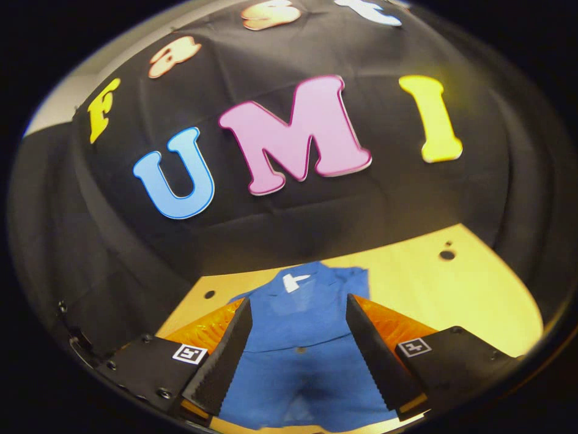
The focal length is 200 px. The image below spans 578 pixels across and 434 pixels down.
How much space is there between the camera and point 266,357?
0.336m

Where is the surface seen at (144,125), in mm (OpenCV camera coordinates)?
(-561, -405, 513)

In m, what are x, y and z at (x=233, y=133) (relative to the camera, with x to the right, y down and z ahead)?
(-0.163, -0.277, 0.507)

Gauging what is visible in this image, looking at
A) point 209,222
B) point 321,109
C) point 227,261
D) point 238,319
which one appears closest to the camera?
point 238,319

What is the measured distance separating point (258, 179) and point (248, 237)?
24.3 centimetres

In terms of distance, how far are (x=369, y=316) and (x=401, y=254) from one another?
562mm

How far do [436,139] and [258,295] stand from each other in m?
0.796

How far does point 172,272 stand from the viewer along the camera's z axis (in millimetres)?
808

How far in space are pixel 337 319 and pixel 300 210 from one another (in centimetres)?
36.7

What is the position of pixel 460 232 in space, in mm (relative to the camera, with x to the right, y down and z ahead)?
(632, 60, 507)

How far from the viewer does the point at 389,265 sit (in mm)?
532

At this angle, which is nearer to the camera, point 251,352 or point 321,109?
point 251,352

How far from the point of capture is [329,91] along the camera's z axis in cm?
41.6

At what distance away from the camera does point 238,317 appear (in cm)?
11.0

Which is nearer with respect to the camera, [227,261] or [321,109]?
[321,109]

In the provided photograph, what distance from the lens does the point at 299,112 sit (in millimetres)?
455

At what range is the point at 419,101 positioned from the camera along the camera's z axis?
0.382 metres

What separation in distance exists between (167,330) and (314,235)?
0.677 m

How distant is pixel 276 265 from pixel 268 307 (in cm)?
23.3

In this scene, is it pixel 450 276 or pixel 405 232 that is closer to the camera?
pixel 450 276

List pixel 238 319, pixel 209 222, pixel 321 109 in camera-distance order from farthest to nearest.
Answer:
pixel 209 222 > pixel 321 109 > pixel 238 319

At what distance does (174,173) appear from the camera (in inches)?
23.15

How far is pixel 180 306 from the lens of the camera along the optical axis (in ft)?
2.036
